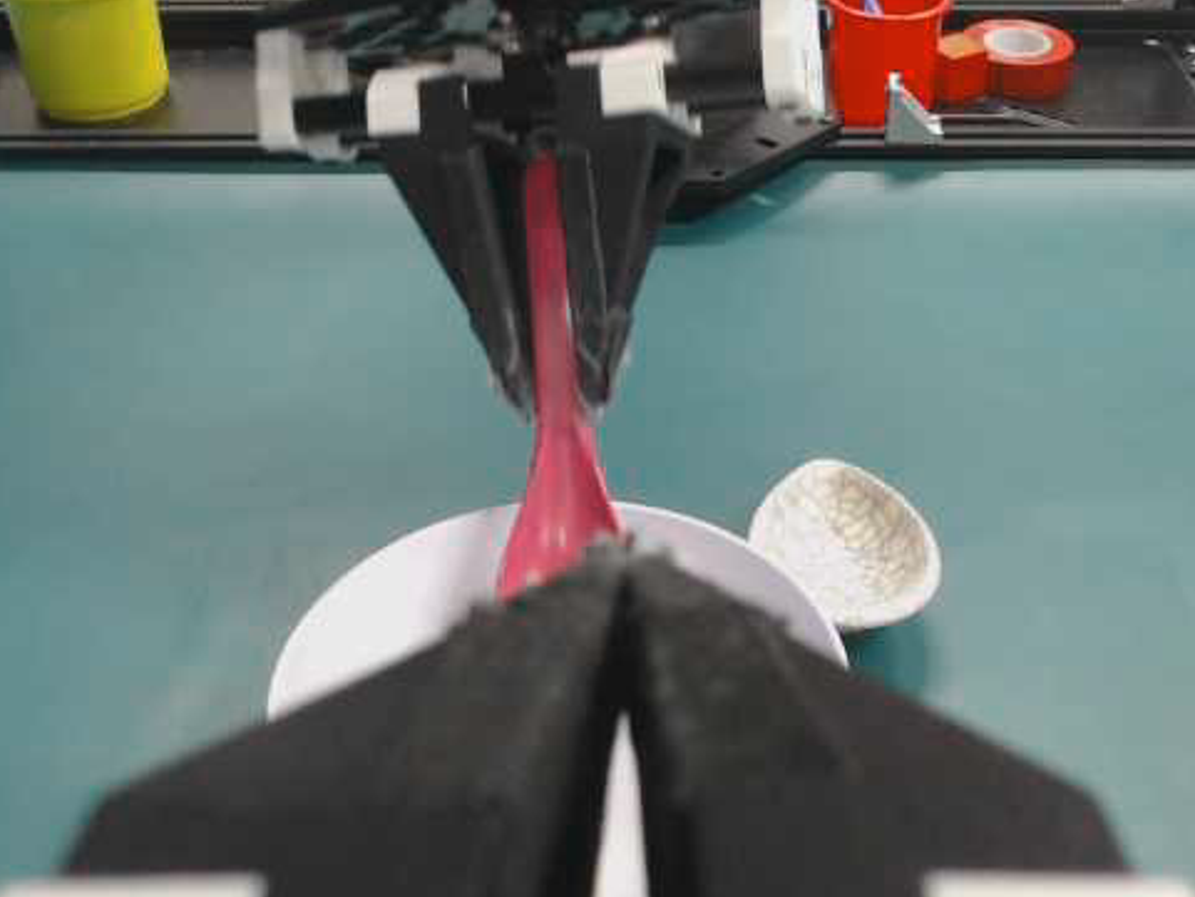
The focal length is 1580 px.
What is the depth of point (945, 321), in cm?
67.9
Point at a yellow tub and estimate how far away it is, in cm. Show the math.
Location: (83, 26)
Edges: (16, 38), (162, 38)
Size in the image = 162 - 16 = 146 px
Physical size ~ 7.3 cm
Distance from the camera = focal length * physical size / size in the image = 1580 * 7.3 / 146 = 79.0 cm
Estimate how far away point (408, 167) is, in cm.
31.7
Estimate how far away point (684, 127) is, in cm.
31.7
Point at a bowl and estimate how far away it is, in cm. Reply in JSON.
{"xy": [351, 634], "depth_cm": 48.1}
